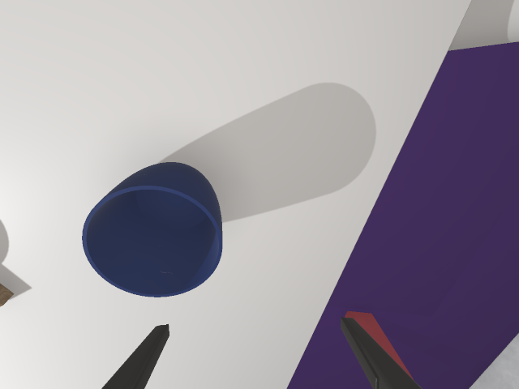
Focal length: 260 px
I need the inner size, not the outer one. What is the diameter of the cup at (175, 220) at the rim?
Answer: Approx. 3 in.
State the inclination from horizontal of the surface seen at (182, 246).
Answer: Approx. 81°.
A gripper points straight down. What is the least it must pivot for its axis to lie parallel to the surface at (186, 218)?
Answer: Approx. 90°.
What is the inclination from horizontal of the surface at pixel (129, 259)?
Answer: Approx. 87°.
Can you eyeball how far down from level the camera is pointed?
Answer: Approx. 65°.
